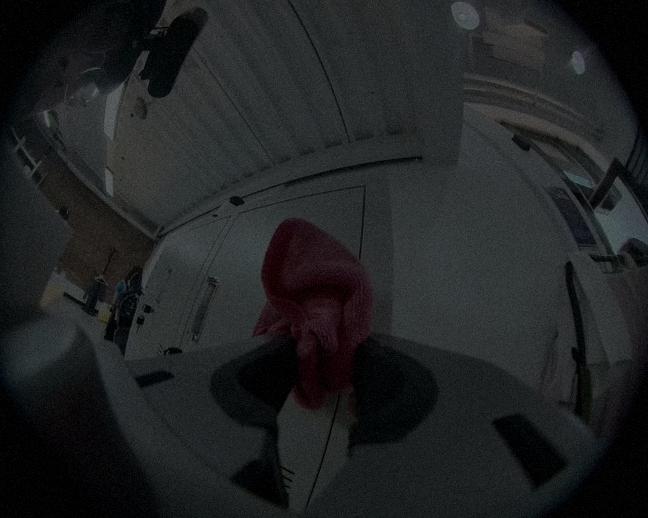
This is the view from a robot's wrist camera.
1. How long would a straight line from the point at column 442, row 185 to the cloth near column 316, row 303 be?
Around 97.3cm, point to point.
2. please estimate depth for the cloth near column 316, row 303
It's about 9.4cm away.
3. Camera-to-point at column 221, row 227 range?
It's 30.8cm away.
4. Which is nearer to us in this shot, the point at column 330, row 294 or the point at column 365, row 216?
The point at column 330, row 294 is closer.
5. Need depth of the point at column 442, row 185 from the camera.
Its depth is about 67.0cm.
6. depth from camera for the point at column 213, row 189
It's about 164.8cm away.
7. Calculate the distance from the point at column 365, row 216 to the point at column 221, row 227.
~31.3cm
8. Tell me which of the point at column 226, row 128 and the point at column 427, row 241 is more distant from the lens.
Farther: the point at column 226, row 128
